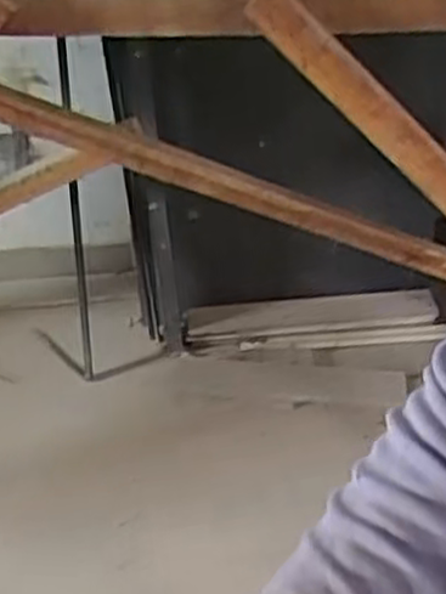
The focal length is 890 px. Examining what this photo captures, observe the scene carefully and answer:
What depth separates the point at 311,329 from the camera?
2.05 metres

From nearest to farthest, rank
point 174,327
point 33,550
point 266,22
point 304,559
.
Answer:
point 304,559
point 266,22
point 33,550
point 174,327

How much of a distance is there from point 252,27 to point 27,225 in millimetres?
1018

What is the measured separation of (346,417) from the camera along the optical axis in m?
1.85

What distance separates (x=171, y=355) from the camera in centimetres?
199.9

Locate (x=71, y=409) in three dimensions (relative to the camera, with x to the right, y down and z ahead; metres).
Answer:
(-0.317, 0.241, 1.883)

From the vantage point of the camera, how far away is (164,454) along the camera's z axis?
71.13 inches

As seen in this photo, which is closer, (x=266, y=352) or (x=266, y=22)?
(x=266, y=22)

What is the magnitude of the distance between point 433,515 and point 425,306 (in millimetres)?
1741

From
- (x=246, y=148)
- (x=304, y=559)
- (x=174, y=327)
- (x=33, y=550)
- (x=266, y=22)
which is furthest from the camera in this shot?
(x=174, y=327)

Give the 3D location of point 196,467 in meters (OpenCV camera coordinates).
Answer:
(-0.053, 0.346, 1.783)

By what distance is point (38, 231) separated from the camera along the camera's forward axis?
2.06 metres

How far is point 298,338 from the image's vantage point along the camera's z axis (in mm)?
2059

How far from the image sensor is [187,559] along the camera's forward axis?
164.3 centimetres

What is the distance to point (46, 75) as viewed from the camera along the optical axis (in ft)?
6.22

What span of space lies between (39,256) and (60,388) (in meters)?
0.39

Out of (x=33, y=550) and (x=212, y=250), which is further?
(x=212, y=250)

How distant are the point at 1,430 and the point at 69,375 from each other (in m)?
0.20

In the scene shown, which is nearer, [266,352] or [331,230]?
[331,230]

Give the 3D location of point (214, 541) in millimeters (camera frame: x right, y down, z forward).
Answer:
(-16, 476, 1698)

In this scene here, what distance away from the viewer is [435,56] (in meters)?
1.47

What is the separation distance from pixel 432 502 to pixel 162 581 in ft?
4.27

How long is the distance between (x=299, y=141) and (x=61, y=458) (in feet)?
2.66
